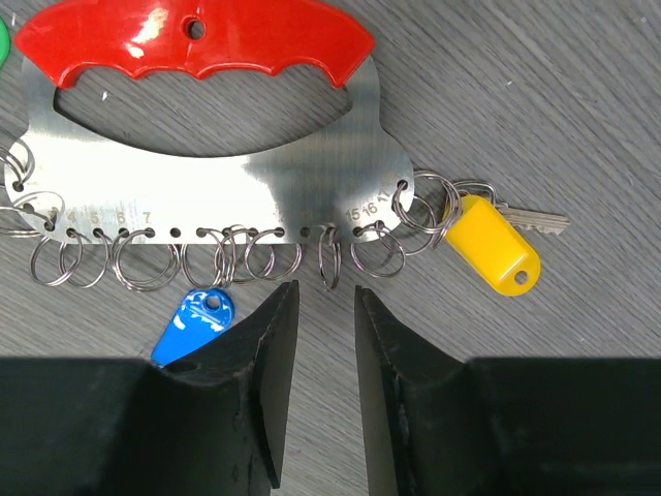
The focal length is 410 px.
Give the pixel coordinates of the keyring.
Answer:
(221, 258)

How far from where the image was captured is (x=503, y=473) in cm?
3.1

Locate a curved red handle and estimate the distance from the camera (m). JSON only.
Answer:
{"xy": [196, 41], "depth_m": 0.133}

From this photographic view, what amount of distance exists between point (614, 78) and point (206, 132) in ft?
0.498

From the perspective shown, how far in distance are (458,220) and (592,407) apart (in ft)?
0.425

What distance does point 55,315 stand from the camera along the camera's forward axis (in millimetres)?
171

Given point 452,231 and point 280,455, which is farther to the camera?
point 452,231

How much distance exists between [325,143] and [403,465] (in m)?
0.113

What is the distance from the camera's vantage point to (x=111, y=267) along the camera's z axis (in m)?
0.165

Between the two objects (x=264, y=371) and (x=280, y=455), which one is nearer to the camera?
(x=264, y=371)

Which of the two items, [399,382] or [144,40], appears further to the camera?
[144,40]

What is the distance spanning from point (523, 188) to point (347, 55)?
0.280ft

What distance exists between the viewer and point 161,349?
17.3 centimetres

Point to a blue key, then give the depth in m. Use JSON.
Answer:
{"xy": [196, 320], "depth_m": 0.170}

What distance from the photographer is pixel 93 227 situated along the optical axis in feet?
0.511

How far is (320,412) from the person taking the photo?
193 millimetres

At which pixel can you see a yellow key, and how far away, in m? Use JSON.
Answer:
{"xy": [494, 246], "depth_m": 0.159}

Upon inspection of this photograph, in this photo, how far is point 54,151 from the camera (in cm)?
14.6

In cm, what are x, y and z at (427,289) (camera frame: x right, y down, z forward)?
(4.1, 1.8, 17.3)

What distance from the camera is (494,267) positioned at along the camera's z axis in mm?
162

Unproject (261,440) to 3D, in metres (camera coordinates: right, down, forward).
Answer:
(-0.013, 0.036, 0.076)
